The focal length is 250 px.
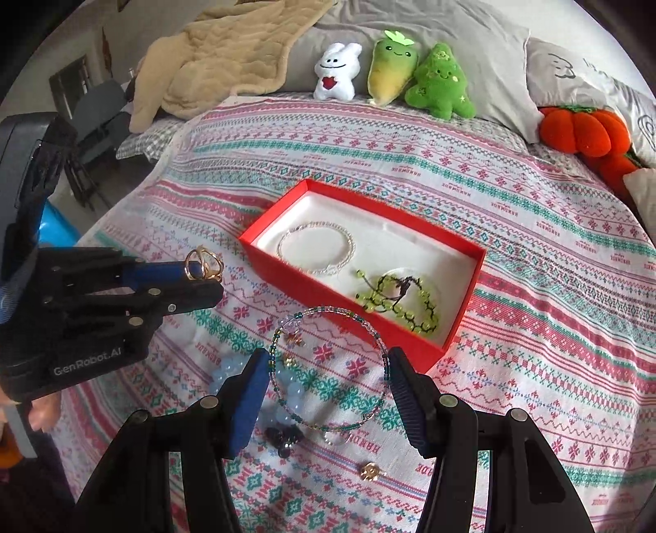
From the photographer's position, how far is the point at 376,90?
45.6cm

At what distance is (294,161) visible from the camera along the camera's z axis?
0.33 m

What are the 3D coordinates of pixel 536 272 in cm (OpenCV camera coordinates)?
(23.1, -1.8, 21.1)

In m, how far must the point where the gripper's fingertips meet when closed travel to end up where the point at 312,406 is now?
0.07

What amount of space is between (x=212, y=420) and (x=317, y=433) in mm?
117

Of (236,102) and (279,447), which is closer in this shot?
(279,447)

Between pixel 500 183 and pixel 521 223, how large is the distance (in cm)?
7.0

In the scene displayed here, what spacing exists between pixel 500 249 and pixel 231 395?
11.34 inches

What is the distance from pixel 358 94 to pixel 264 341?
63.7 centimetres

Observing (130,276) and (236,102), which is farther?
(236,102)

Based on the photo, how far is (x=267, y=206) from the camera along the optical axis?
0.934 feet

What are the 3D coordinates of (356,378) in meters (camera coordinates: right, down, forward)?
(0.021, 0.067, 0.180)

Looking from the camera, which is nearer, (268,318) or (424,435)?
(424,435)

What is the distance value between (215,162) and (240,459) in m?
0.42

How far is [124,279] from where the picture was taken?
12.1 cm

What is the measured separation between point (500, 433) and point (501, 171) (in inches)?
14.60

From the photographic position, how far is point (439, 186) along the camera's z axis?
290 mm

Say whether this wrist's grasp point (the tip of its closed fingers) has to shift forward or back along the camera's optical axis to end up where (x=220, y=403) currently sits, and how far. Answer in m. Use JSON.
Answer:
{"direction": "back", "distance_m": 0.058}

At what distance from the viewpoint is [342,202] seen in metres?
0.23

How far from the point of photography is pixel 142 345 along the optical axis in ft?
0.27

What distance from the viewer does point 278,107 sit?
42.8 centimetres

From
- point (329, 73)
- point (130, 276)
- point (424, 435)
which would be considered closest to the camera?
point (424, 435)

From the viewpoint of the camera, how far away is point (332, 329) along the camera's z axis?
209 mm

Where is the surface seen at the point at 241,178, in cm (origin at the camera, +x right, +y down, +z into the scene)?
(-12.4, -15.6, 32.1)

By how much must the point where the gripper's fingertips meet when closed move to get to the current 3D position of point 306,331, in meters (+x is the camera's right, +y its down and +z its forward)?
(-0.020, 0.000, 0.078)

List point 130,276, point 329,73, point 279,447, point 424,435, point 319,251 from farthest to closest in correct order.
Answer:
point 329,73 → point 319,251 → point 279,447 → point 130,276 → point 424,435

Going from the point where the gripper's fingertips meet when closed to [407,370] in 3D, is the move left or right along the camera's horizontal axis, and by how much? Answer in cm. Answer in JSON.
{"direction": "right", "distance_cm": 2.9}
